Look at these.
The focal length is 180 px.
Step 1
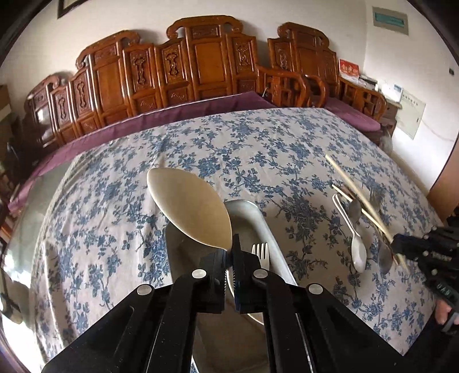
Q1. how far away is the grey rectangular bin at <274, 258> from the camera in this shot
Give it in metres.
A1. 0.197 m

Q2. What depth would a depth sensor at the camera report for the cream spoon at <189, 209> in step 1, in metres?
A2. 0.111 m

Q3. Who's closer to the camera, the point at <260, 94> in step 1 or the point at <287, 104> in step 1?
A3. the point at <287, 104> in step 1

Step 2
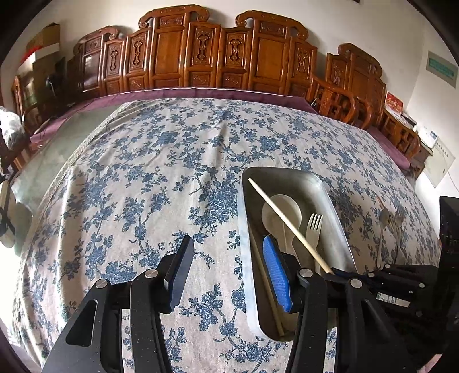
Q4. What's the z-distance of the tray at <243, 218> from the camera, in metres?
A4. 0.182 m

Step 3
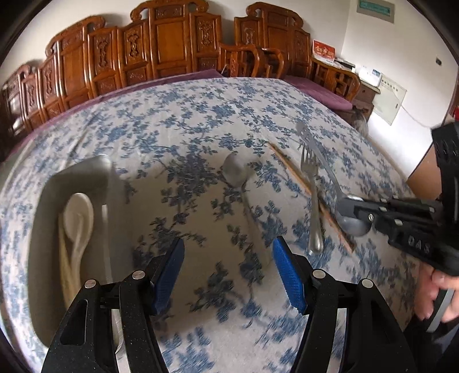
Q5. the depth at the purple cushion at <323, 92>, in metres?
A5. 0.889 m

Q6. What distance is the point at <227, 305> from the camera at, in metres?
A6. 0.135 m

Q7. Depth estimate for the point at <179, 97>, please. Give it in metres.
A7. 0.398 m

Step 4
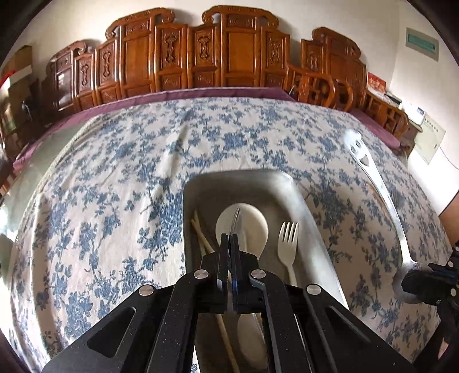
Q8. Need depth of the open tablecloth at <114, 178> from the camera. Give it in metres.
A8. 0.258 m

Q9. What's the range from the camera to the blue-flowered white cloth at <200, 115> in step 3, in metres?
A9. 0.333 m

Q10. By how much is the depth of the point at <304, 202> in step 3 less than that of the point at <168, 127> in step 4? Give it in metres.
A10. 0.161 m

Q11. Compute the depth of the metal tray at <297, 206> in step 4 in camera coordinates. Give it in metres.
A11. 0.185 m

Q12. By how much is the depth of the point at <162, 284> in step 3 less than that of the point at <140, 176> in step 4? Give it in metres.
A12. 0.190 m

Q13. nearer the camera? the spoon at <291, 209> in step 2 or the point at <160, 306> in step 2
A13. the point at <160, 306> in step 2

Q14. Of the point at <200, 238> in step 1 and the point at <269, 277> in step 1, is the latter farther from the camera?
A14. no

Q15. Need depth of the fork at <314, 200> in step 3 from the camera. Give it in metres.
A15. 0.211 m

